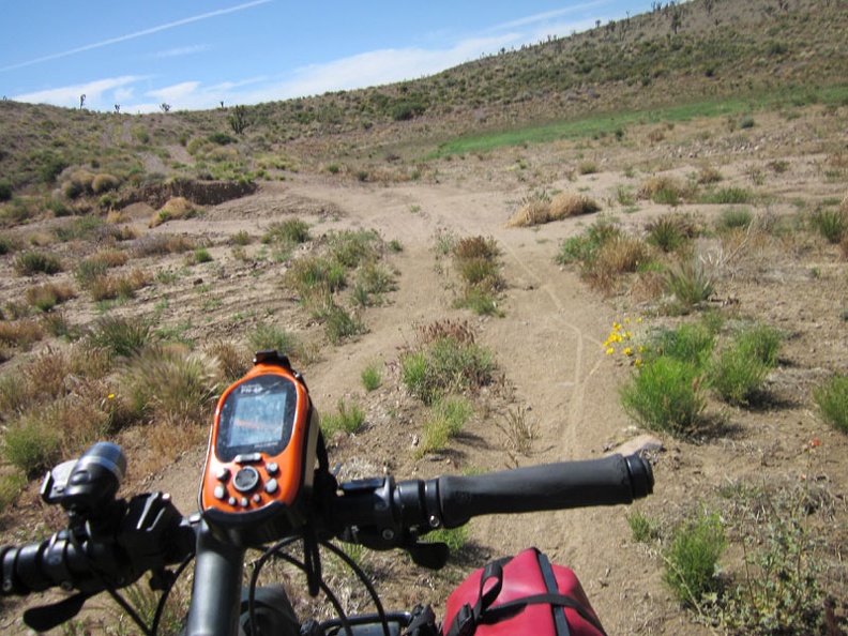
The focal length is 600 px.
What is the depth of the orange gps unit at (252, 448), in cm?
95.4
